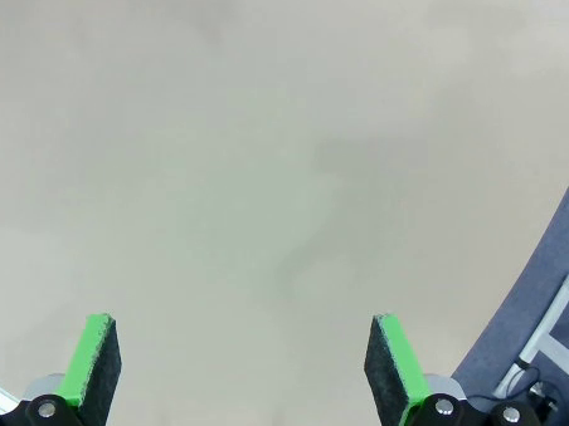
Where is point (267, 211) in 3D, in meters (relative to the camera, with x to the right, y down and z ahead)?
(-0.013, -0.001, 0.350)

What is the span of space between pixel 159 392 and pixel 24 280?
0.15 metres

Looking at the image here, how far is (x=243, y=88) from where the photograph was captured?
33.3cm

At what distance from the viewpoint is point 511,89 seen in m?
0.35

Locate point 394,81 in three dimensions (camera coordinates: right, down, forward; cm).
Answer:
(8.8, -10.4, 34.2)

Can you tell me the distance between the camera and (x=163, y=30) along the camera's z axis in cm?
32.0

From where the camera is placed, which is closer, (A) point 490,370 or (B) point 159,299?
(B) point 159,299

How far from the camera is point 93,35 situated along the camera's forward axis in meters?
0.32

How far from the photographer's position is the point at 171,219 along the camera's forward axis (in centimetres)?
34.4

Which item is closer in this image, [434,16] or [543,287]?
[434,16]

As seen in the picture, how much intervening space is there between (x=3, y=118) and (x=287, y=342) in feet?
1.00

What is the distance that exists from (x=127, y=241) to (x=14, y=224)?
104 mm

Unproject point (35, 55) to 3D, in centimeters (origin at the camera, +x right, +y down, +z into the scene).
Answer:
(-20.0, -13.0, 31.3)

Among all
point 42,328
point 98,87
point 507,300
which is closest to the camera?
point 98,87

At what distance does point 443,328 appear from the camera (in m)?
0.38

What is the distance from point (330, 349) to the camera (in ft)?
1.23

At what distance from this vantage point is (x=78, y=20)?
0.31 metres

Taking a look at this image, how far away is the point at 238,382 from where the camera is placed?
372mm

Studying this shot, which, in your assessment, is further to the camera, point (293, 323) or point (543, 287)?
point (543, 287)

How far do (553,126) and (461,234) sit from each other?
138 mm

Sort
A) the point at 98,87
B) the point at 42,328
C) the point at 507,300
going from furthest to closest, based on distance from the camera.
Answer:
the point at 507,300 → the point at 42,328 → the point at 98,87

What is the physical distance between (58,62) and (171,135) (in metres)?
0.11

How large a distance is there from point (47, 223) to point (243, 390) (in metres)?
0.22
